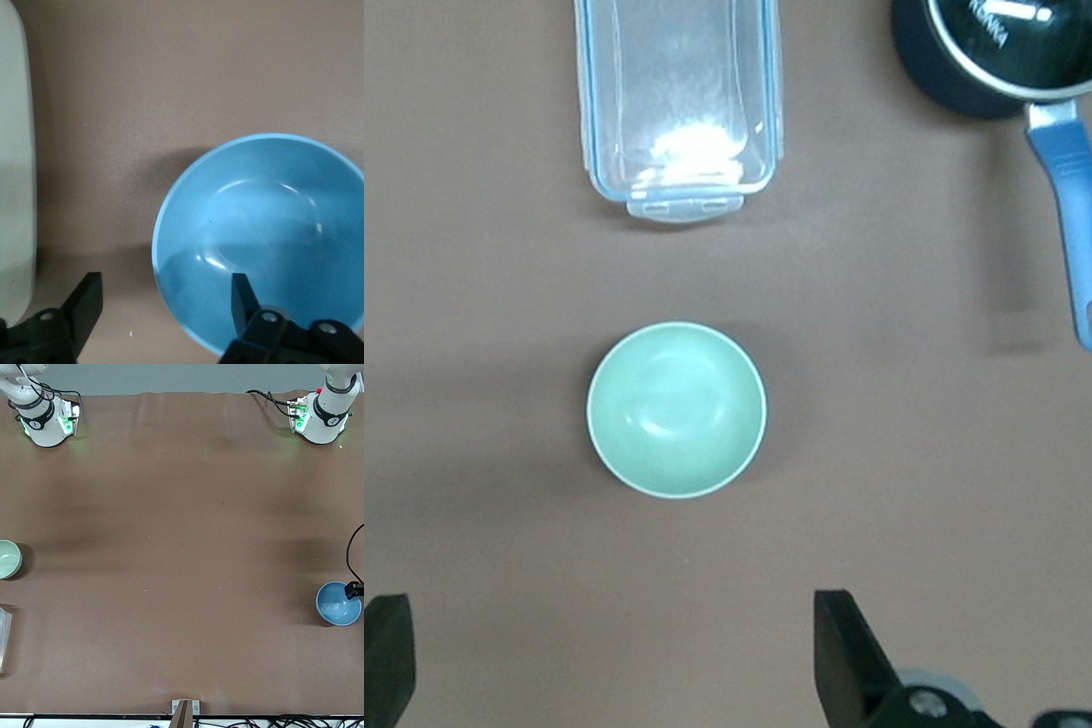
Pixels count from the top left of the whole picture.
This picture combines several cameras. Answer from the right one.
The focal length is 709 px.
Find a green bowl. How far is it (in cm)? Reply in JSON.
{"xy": [675, 411], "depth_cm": 57.3}
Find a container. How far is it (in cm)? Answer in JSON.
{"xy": [675, 62], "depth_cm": 52.3}
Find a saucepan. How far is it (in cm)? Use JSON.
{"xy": [1037, 1], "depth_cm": 48.6}
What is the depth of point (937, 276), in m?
0.563
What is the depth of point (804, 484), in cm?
58.2
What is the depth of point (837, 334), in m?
0.569
